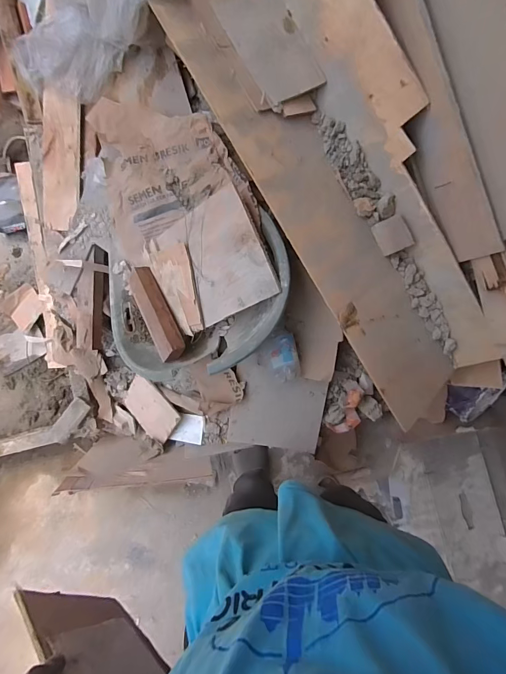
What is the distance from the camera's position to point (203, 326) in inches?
32.48

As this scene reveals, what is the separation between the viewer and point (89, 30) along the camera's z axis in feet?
2.619

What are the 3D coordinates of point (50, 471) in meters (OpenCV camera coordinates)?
(-0.803, 0.530, 1.412)

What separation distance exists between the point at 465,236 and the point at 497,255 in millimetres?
78

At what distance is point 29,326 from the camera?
4.618 feet

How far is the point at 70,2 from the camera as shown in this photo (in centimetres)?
79.3

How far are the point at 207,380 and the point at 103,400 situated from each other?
41.8 centimetres

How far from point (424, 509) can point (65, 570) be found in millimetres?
1339

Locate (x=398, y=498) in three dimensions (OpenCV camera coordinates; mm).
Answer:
(513, 568, 1271)

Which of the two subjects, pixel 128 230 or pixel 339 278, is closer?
pixel 339 278

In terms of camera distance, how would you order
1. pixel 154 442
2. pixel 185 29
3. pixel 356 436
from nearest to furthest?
pixel 185 29 < pixel 154 442 < pixel 356 436

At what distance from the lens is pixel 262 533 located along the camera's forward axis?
0.487m

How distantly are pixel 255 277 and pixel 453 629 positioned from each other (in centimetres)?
61.2

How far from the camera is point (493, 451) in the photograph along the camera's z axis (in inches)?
50.93

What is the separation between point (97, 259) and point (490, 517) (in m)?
1.545

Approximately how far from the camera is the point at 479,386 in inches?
36.09

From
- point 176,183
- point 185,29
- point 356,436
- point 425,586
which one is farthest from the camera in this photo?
point 356,436

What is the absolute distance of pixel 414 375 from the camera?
2.607 ft

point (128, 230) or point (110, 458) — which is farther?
point (110, 458)

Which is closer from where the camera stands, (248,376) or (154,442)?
(248,376)

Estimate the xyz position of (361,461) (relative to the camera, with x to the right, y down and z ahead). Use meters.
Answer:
(0.384, 0.443, 1.278)

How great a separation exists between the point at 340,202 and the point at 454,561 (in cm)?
126.2

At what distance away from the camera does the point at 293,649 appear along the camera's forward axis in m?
0.233
